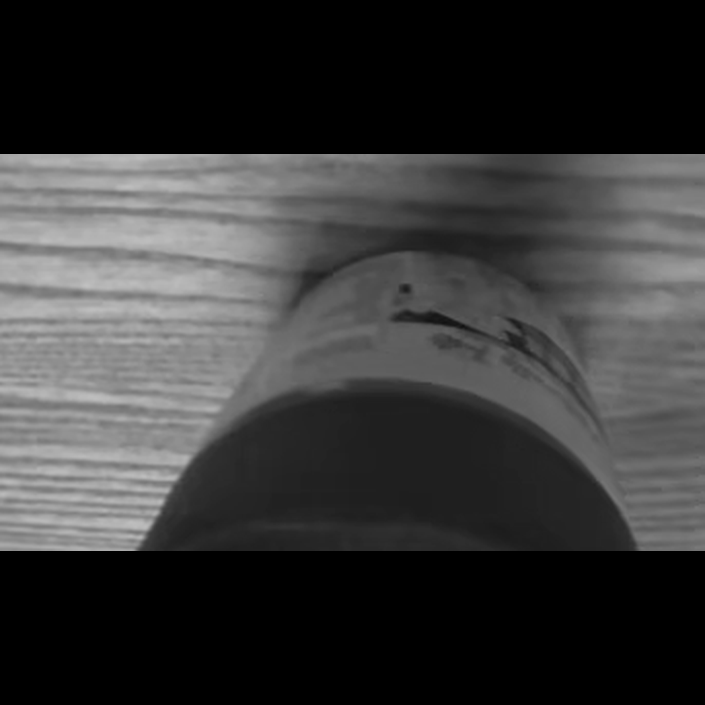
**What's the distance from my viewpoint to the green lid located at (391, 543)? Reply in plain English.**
2.6 inches from the camera.

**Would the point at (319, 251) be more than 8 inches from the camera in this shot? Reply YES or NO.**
NO

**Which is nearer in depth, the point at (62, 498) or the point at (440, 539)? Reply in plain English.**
The point at (440, 539).

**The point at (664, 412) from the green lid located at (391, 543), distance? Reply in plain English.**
About 3.9 inches apart.

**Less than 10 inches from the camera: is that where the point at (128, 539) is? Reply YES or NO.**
YES

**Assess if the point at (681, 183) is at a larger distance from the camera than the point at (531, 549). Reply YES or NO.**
YES

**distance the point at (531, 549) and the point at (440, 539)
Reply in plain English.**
Approximately 0.4 inches.

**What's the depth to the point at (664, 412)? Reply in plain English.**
Close to 5.5 inches.

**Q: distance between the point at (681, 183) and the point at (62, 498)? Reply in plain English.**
It's about 6.4 inches.

